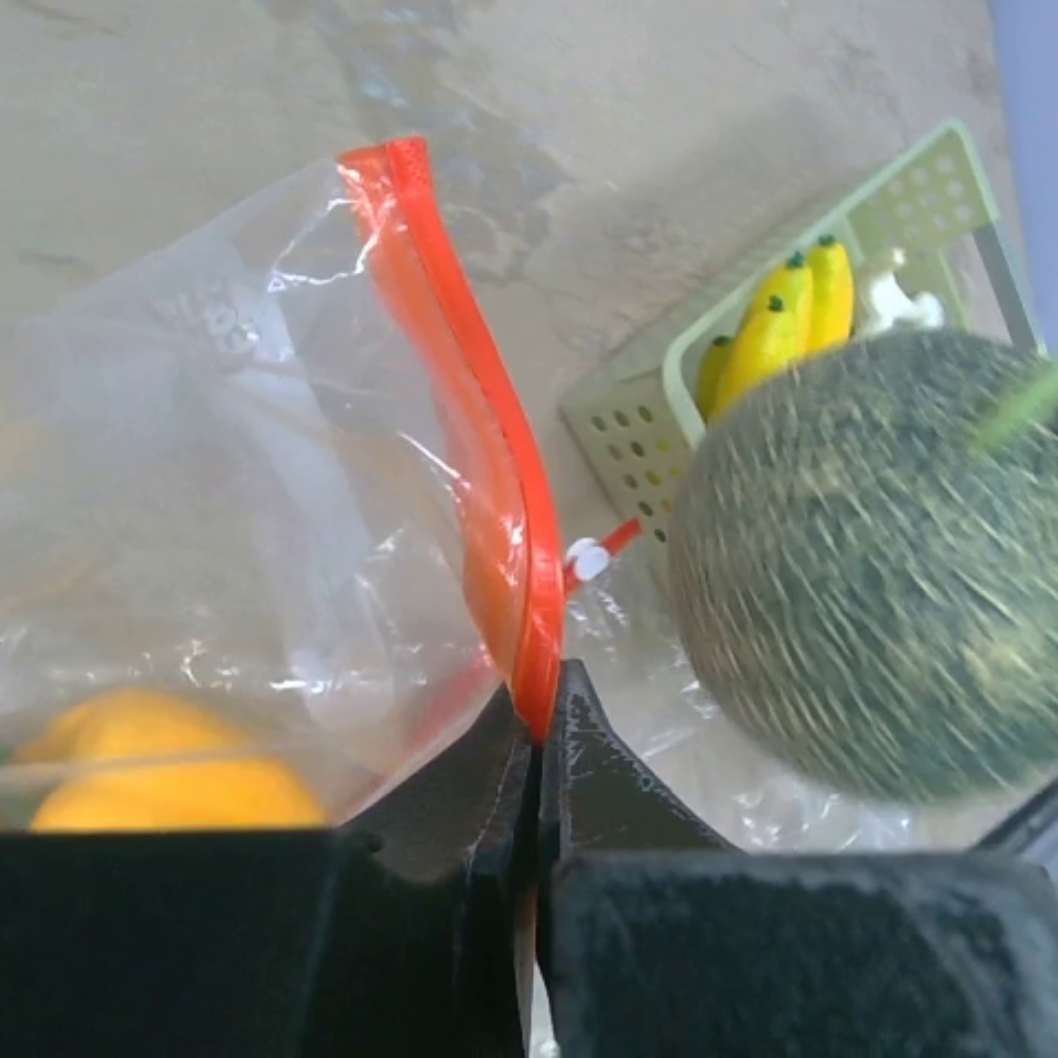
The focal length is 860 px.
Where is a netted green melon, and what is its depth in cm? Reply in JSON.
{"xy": [900, 611], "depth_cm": 16.7}
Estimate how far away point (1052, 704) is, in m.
0.166
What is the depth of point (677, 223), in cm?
44.0
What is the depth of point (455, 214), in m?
0.356
